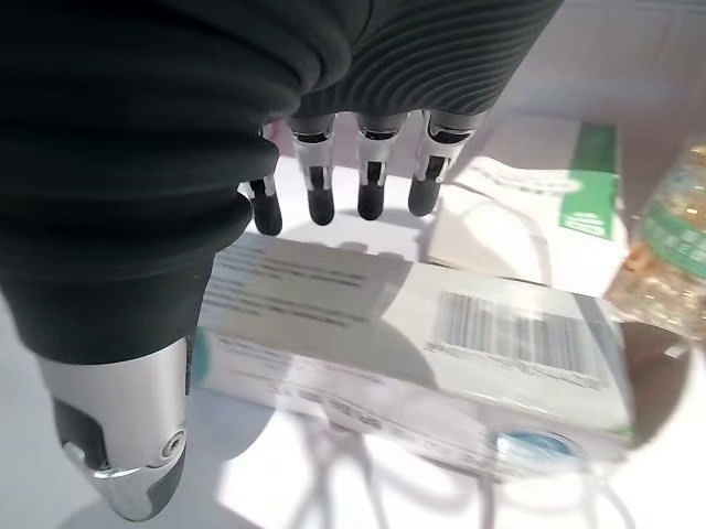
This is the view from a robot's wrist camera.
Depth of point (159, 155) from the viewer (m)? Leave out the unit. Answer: 0.041
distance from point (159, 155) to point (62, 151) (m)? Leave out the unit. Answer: 0.009
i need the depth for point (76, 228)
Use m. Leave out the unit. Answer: 0.042
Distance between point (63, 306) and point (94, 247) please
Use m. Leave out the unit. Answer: 0.011
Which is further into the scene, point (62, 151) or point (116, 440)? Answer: point (116, 440)
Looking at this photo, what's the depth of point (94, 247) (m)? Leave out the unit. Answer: 0.043
